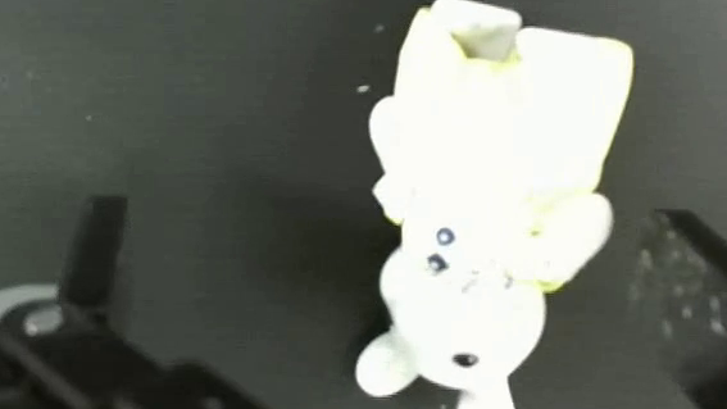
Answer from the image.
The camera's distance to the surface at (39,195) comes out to 20.3cm.
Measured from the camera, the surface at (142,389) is 9.4cm away.
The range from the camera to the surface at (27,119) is 19.4cm.
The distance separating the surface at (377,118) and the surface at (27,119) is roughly 7.5cm.
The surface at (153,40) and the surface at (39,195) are 4.6cm apart.
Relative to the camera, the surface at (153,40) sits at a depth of 18.7cm.
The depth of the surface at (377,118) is 19.3cm.
